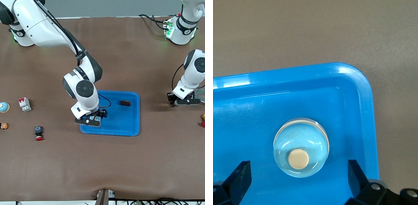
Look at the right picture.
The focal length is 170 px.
Operator question: how far should I jog the arm left/right and up/down to center on the light-blue dome bell @ (x=300, y=145)? Answer in mm.
=> right 1 millimeter, then up 18 millimeters
